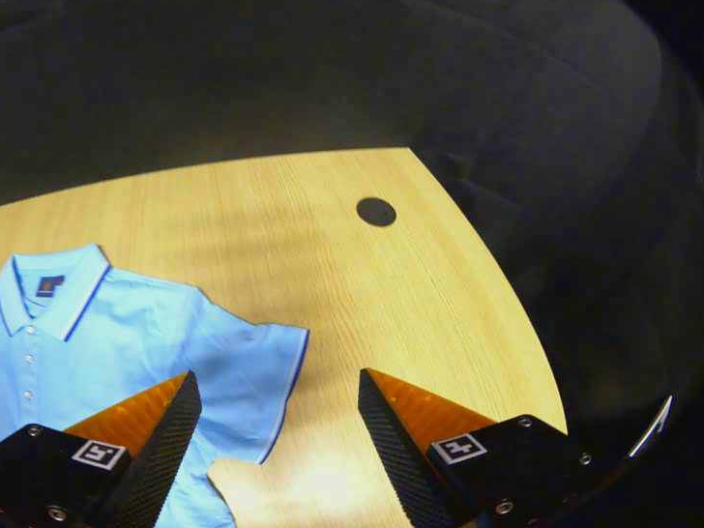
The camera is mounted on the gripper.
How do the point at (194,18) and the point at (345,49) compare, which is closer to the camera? The point at (194,18)
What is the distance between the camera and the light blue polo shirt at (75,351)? 0.193 metres
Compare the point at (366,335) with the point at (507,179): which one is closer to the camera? The point at (366,335)
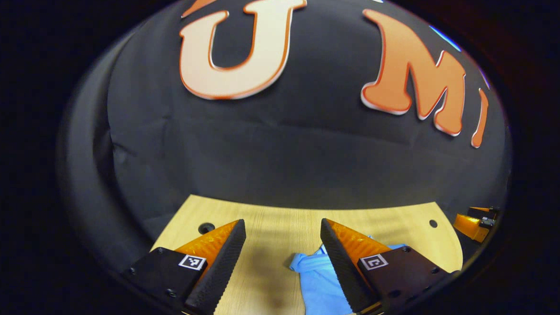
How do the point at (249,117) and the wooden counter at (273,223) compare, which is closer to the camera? The point at (249,117)
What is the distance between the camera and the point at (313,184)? 0.403 metres
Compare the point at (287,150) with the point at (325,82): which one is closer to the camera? The point at (325,82)
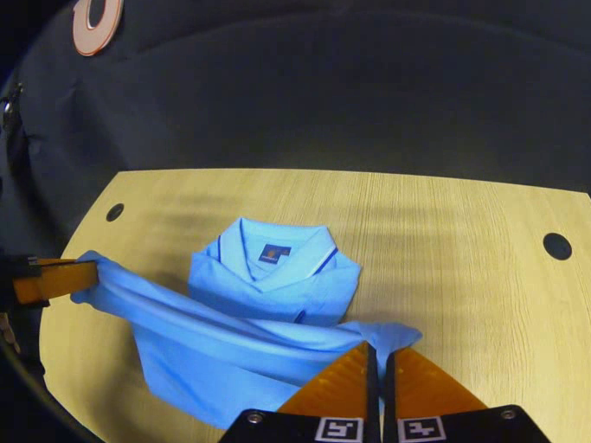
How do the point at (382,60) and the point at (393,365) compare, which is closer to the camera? The point at (393,365)
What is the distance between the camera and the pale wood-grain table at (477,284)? 0.276 metres
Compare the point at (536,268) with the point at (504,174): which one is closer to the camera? The point at (536,268)
